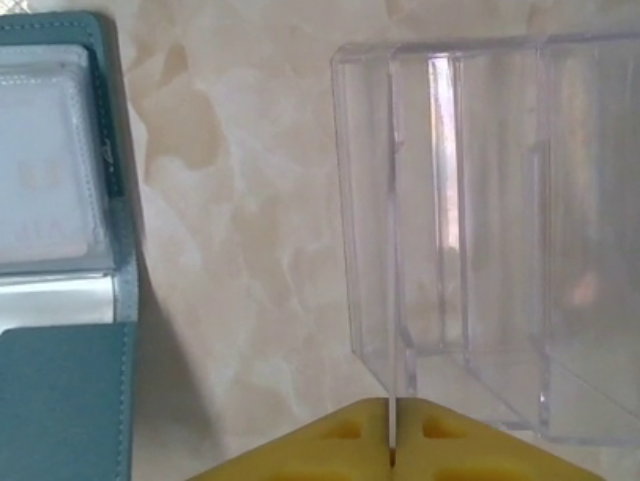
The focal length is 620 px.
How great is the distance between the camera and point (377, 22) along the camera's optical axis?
0.19 m

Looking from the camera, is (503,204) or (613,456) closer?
(503,204)

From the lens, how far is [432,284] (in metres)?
0.21

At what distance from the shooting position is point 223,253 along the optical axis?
0.21 metres

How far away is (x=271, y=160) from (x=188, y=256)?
43mm

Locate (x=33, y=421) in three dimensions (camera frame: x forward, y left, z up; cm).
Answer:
(20.5, 8.7, -5.5)

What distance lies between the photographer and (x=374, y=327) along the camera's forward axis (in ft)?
0.70

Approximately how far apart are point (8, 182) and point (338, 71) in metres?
0.10

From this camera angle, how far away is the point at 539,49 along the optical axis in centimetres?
18.3

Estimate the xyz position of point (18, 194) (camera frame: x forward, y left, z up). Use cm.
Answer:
(19.8, 9.1, 1.4)

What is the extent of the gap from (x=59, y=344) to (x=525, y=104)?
0.547ft

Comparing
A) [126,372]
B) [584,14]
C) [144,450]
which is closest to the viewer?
[584,14]

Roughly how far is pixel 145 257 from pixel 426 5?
0.403 ft

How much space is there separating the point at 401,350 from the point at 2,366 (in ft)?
0.42

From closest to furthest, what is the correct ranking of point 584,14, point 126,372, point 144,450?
1. point 584,14
2. point 126,372
3. point 144,450

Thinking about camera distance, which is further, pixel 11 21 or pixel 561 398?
pixel 561 398

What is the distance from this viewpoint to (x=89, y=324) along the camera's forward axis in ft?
0.70

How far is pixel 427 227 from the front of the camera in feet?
0.66

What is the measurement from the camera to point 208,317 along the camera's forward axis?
21.9 cm

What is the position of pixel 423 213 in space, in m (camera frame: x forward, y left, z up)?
(0.200, -0.034, 0.009)

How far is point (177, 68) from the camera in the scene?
7.73 inches

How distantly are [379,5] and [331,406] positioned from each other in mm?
137
